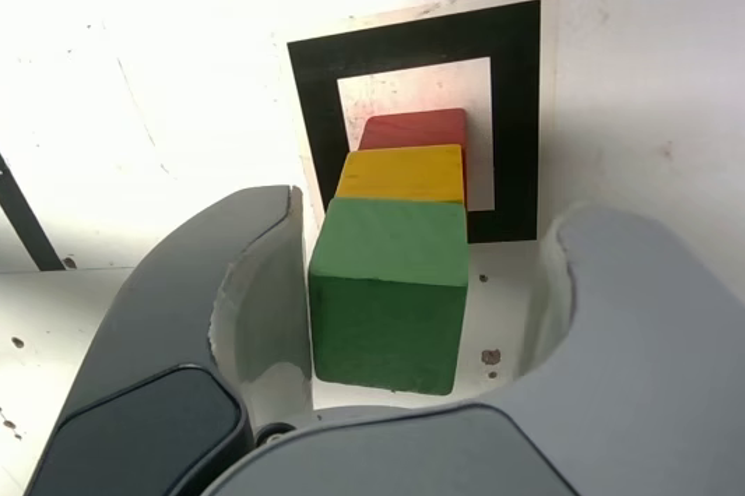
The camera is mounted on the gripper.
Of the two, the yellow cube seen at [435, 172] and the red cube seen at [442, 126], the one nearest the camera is the yellow cube.
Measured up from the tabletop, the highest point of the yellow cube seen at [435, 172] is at 0.077m.
